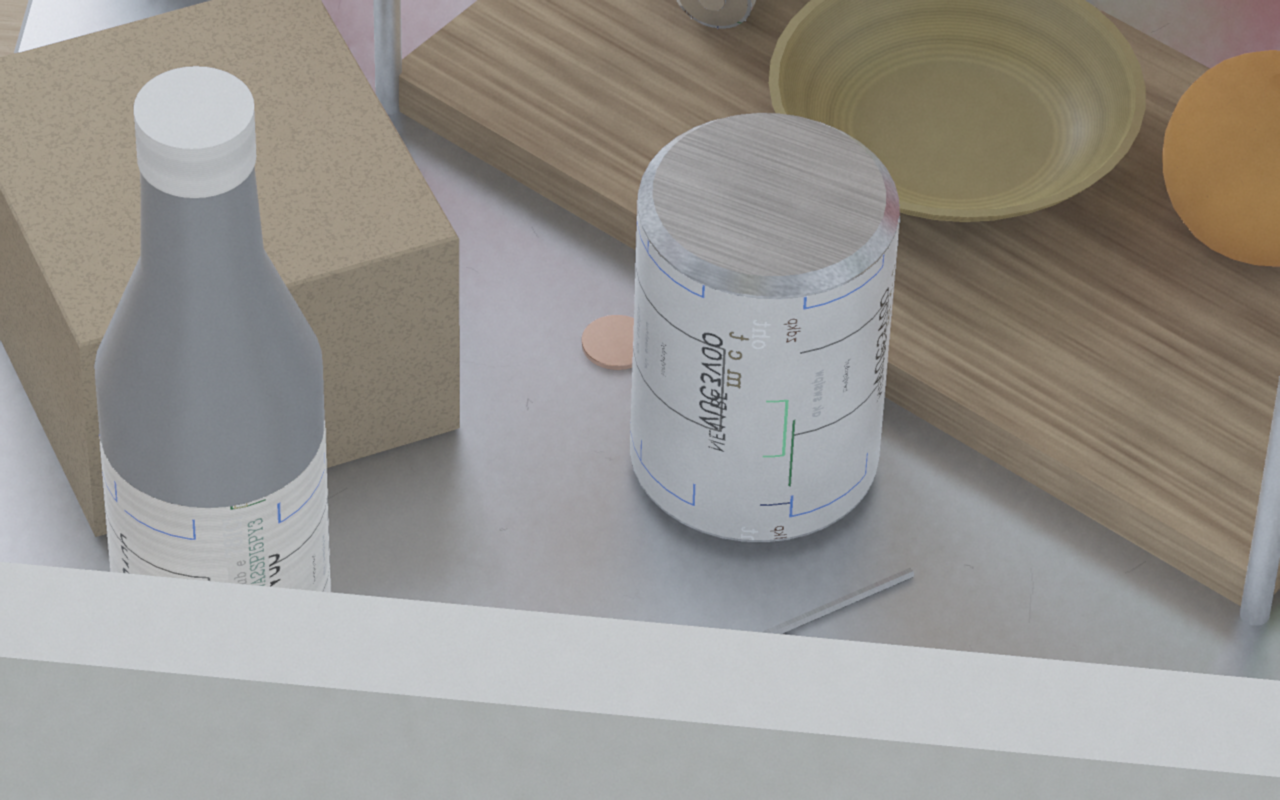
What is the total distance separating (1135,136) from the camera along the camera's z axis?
1.524 metres

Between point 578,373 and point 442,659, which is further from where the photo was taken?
point 578,373

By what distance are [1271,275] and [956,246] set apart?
96 mm

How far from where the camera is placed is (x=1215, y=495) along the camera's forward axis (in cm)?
145.3

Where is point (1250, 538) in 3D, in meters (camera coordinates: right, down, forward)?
(0.177, 0.040, 1.441)

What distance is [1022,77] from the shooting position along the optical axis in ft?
5.144

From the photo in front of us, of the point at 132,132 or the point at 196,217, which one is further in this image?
the point at 132,132

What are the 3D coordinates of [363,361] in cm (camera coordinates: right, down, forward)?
(-8.0, -1.1, 144.6)

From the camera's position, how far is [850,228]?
139.1cm

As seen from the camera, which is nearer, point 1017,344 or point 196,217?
point 196,217

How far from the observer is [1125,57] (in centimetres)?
154.9

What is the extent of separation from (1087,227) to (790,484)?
15.4 cm

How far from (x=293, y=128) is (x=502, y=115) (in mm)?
118

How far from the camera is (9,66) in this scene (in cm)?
147.1

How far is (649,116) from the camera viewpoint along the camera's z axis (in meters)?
1.558

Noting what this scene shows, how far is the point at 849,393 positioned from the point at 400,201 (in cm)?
14.1

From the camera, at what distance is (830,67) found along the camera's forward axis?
61.46 inches
